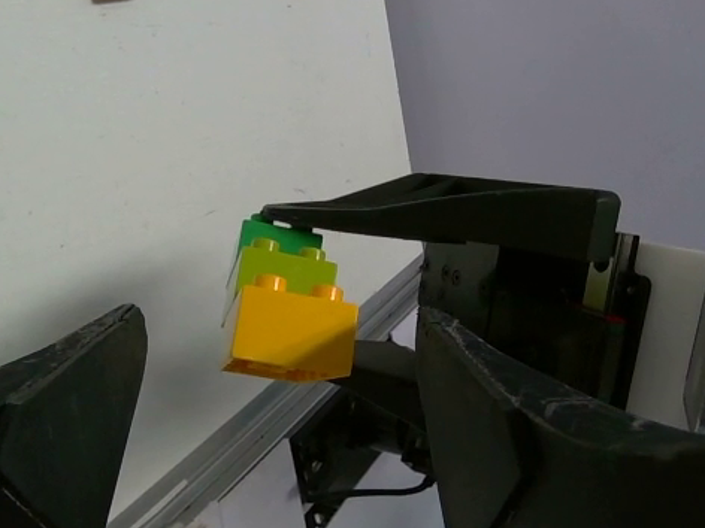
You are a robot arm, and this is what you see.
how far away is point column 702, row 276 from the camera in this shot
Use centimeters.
17.0 centimeters.
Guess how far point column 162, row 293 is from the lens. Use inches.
15.3 inches.
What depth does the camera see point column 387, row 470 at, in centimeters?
67.5 centimeters.
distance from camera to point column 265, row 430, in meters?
0.486 meters.
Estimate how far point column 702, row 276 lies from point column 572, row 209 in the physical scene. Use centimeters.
3.8 centimeters.
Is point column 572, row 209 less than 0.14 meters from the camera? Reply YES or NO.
NO.
